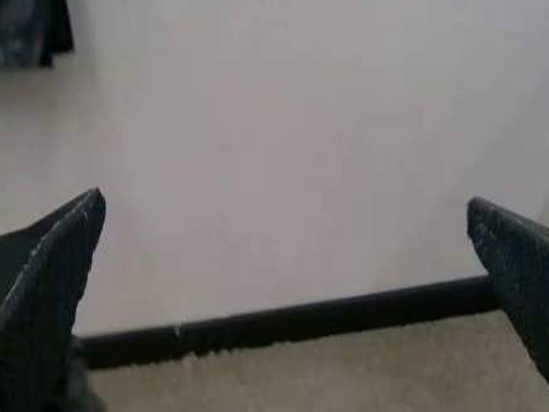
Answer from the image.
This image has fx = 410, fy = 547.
Operator: Checking: how far is the surface at (231,146) from my camera right now (mm)? Leave out the unit.
Robot: 593
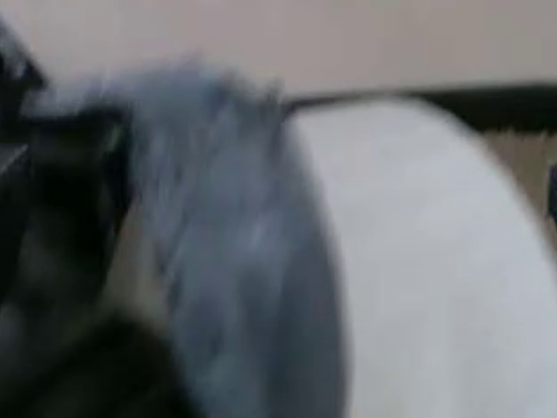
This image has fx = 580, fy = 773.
Operator: Checking: how far is the surface at (75,40) from my camera right now (mm)? Leave out the unit.
Robot: 834
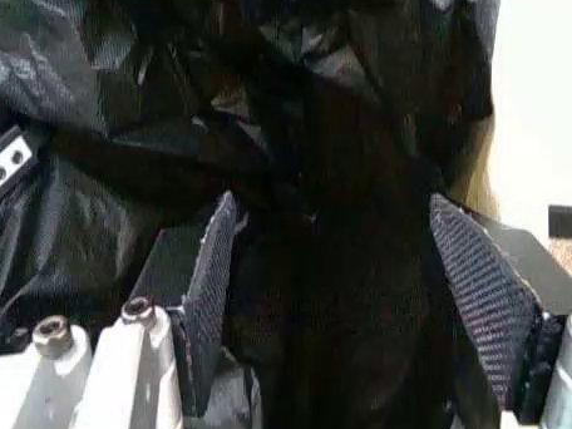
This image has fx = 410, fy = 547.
Operator: Checking: how far is the surface at (167,373) from my camera right now (mm)? Leave out the unit.
Robot: 77
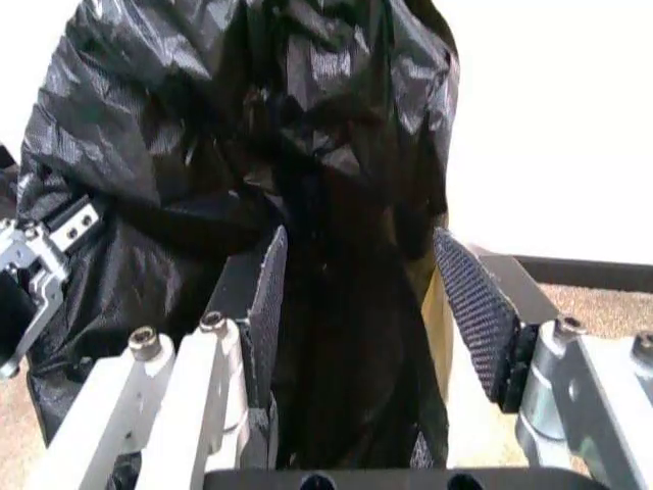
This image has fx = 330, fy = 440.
Operator: Checking: how far is the surface at (468,101) from my camera right now (mm)? Leave out the unit.
Robot: 468
